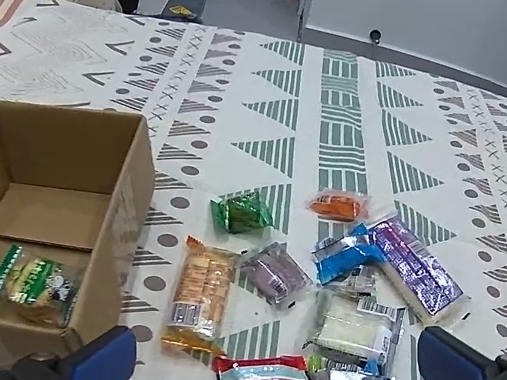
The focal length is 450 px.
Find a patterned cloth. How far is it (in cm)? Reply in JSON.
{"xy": [343, 110], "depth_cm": 57.1}
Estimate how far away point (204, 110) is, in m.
0.52
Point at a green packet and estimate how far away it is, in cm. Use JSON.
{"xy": [241, 213], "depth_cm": 39.4}
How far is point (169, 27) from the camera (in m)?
0.65
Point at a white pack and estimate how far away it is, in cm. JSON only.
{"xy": [352, 328], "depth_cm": 33.6}
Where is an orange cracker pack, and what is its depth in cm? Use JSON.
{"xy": [201, 298], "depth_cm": 33.2}
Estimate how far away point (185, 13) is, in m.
1.61
